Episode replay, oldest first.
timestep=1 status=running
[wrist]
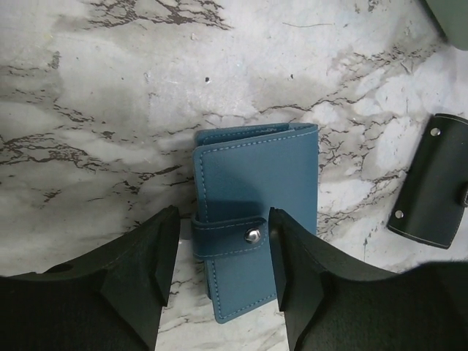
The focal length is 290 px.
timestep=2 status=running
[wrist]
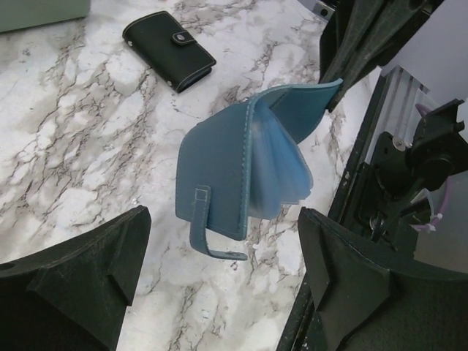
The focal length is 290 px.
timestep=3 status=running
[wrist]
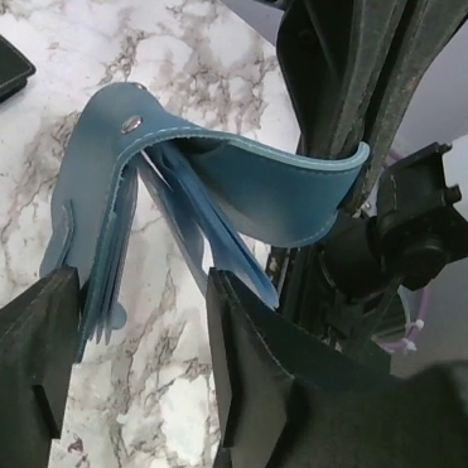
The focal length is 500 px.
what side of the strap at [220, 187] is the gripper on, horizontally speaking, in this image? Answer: left
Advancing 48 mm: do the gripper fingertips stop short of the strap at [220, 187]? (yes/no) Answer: no
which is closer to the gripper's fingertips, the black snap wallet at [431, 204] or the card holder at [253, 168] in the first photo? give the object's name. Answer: the card holder
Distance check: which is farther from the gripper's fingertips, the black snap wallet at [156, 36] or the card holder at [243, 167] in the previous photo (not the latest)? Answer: the black snap wallet
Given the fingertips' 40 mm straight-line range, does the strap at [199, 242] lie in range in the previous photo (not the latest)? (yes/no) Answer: yes
